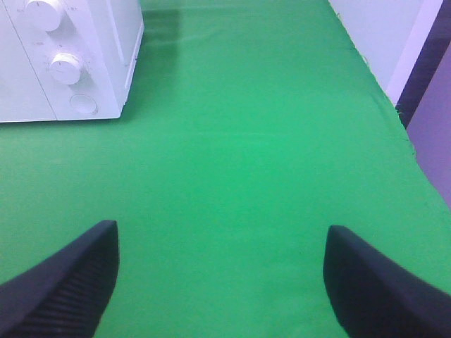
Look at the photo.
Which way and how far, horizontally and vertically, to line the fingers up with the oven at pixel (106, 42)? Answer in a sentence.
In its own frame, the gripper should go toward the oven at pixel (106, 42) by 150 millimeters to the left and 45 millimeters up.
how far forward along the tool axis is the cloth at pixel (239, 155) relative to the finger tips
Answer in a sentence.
For the fingertips to be even with the cloth at pixel (239, 155), the arm must advance 349 millimeters.
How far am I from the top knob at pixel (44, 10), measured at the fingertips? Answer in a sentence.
Measured at the fingertips, my distance to the top knob at pixel (44, 10) is 386 millimeters.
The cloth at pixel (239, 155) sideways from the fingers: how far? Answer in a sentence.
The arm's lateral step to align the jaws with the cloth at pixel (239, 155) is 26 millimeters to the right.
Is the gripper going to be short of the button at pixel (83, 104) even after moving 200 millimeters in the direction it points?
yes
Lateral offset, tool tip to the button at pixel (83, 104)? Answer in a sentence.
Taken left-right from the claw, the button at pixel (83, 104) is located 193 millimeters to the left.
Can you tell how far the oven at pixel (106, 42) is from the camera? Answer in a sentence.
The distance from the camera to the oven at pixel (106, 42) comes out to 467 millimeters.
